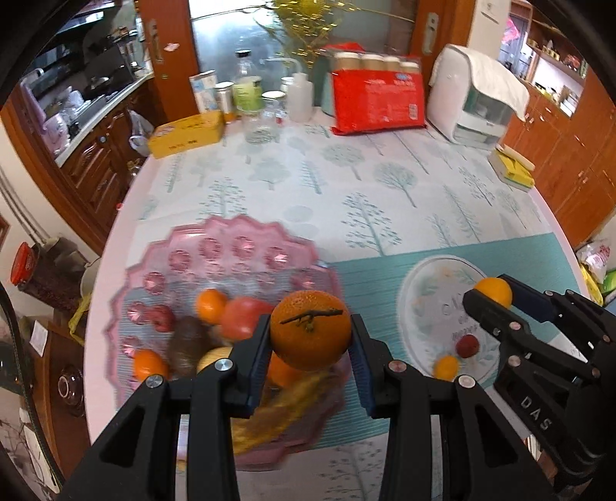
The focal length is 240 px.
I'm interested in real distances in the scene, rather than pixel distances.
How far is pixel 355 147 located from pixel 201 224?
36.7cm

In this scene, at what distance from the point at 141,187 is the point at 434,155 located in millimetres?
676

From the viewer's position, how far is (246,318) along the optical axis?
21.2 cm

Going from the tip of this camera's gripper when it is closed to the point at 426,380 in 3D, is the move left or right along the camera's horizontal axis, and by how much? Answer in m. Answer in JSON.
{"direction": "right", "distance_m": 0.041}

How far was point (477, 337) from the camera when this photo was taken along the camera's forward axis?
26.2cm

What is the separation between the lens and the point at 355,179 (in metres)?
0.407

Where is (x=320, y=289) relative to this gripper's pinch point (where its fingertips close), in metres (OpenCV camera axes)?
(0.014, -0.007, 0.107)

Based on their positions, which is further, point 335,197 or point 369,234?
point 335,197

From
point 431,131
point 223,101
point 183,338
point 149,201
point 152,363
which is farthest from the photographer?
point 431,131

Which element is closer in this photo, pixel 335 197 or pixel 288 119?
pixel 335 197

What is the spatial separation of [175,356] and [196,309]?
6.3cm

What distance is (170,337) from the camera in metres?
0.213

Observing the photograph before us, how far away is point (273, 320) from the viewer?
0.339 ft

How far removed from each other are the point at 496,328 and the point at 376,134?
538mm

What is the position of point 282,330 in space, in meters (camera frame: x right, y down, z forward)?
(-0.010, 0.029, 0.098)

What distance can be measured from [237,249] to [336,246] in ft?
0.447

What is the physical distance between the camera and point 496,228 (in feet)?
1.202

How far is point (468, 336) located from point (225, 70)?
773mm

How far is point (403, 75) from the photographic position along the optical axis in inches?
15.96

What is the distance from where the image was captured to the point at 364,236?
341 millimetres

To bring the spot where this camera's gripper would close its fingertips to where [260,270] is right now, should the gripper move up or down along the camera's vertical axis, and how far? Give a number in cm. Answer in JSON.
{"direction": "up", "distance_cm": 2.4}

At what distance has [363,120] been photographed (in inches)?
17.87

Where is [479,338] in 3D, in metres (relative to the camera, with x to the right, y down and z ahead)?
(0.248, 0.110, 0.260)

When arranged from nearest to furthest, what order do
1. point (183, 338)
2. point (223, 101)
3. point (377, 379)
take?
point (377, 379) < point (183, 338) < point (223, 101)

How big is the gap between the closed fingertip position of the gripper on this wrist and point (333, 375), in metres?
0.054

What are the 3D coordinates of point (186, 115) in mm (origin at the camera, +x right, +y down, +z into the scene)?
(-356, -432, 538)

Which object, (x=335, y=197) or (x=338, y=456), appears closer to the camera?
(x=338, y=456)
